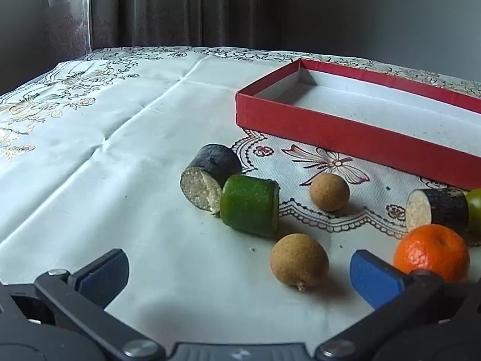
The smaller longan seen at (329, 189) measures 1.1 in across.
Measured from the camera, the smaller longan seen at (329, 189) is 8.5 in away.
